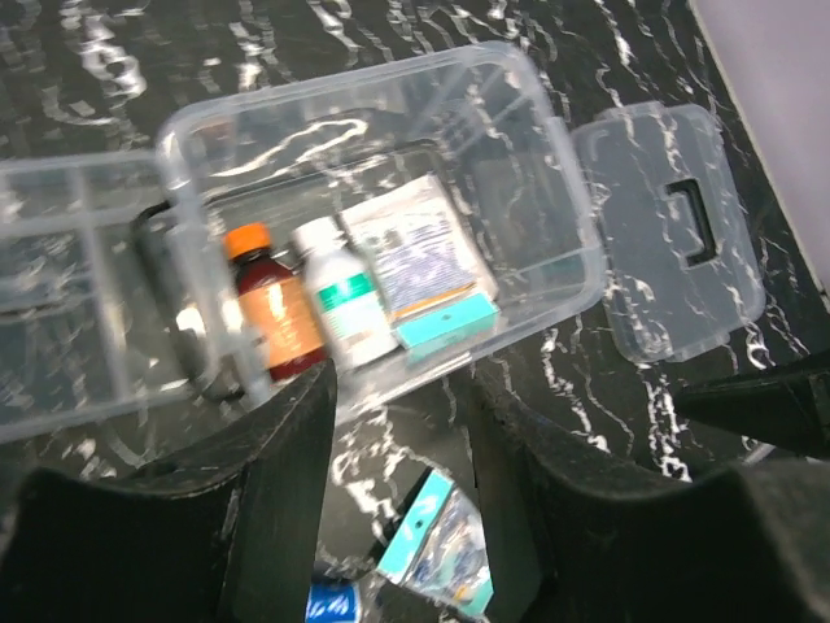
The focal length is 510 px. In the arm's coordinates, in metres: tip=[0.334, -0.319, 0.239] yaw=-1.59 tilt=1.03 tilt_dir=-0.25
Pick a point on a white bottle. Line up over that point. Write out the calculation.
White bottle: pixel (339, 282)
Going straight down, the gripper lands at: (290, 374)
Error right in the image ≈ 0.023 m
Error up in the image ≈ 0.059 m
Image right, in the arm's axes = (cos(yaw), sin(yaw)) = (cos(-1.59), sin(-1.59)) = (-0.019, -1.000)
Image up, in the arm's axes = (-sin(yaw), cos(yaw)) = (1.000, -0.019)
Move = error right * image right + error up * image up = 0.023 * (-0.019, -1.000) + 0.059 * (1.000, -0.019) = (0.059, -0.024) m
Target = tip + move = (0.334, -0.319) + (0.059, -0.024) = (0.393, -0.343) m
Length of the move = sqrt(0.059^2 + (-0.024)^2) = 0.064 m
Lined up before the move (within 0.02 m)? 0.064 >= 0.02, so no
